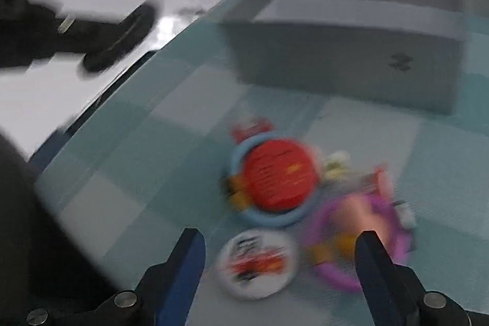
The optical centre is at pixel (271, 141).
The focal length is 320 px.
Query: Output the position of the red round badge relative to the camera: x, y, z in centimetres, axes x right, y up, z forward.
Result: -0.1, -1.0, 18.1
